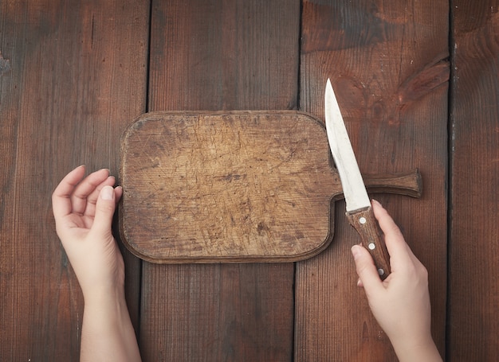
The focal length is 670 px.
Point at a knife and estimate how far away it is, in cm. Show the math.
Location: (353, 185)
Opposite edges: (328, 79), (383, 279)
Size in the image = √((383 − 328)² + (279 − 79)²) = 207 px
Physical size ≈ 23.5 cm
Distance = focal length × physical size / size in the image = 670 × 23.5 / 207 = 76.1 cm
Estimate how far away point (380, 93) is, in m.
0.840
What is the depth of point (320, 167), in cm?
80.9
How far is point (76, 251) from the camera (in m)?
0.794
